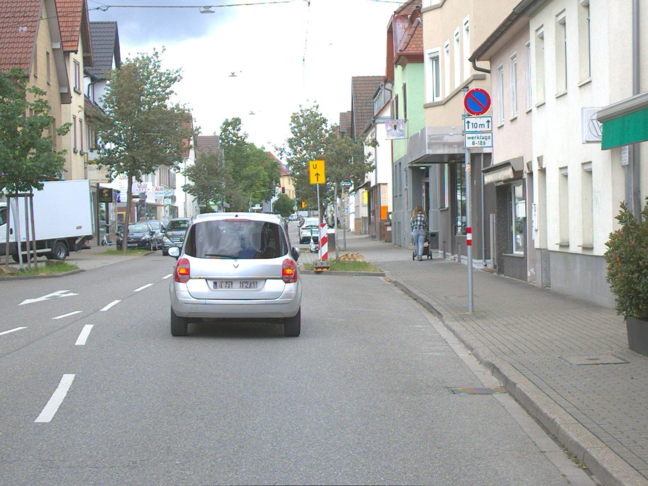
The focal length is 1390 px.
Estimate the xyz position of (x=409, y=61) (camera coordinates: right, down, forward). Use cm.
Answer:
(367, -774, 5974)

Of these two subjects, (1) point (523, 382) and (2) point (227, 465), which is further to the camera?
(1) point (523, 382)

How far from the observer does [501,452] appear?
9090 mm

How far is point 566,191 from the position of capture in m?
24.0

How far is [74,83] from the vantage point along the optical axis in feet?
216

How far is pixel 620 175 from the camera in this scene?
19845 millimetres

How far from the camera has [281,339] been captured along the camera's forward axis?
1723 cm

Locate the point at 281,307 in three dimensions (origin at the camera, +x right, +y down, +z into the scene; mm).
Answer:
(-509, 766, 16709)

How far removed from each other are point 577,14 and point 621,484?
15.9 metres

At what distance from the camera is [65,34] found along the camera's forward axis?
6366 centimetres

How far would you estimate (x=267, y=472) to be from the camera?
842 cm

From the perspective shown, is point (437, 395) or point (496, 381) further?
point (496, 381)

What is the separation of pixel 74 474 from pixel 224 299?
844cm

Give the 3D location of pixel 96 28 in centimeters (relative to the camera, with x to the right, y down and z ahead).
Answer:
(-1192, -1119, 7264)

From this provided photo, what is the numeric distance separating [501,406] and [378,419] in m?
1.29

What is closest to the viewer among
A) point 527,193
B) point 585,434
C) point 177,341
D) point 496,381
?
point 585,434

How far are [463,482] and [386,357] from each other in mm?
7095

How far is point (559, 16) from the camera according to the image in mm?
24209

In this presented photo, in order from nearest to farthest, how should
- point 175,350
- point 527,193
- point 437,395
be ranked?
point 437,395 < point 175,350 < point 527,193

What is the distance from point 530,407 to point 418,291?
55.3 ft

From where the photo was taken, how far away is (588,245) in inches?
879

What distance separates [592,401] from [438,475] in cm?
290

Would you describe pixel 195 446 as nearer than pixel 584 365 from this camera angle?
Yes
